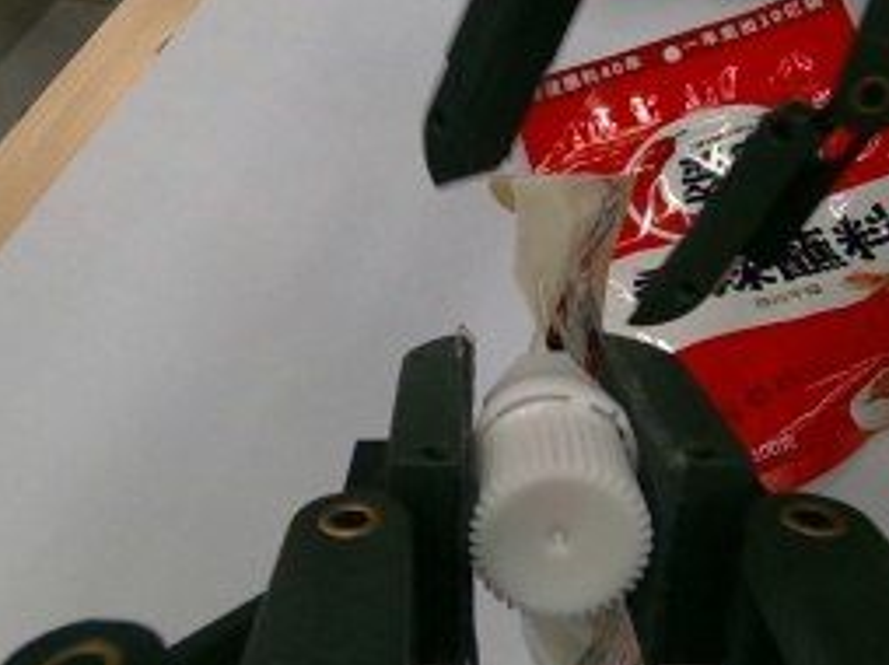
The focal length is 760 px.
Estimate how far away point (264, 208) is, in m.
0.381
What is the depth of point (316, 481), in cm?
30.5
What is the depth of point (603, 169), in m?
0.345
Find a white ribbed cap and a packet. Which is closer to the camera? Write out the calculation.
White ribbed cap: pixel (561, 526), depth ≈ 8.0 cm
Packet: pixel (848, 341), depth ≈ 26.9 cm
Compare the depths: 8.0 < 26.9
Closer: white ribbed cap
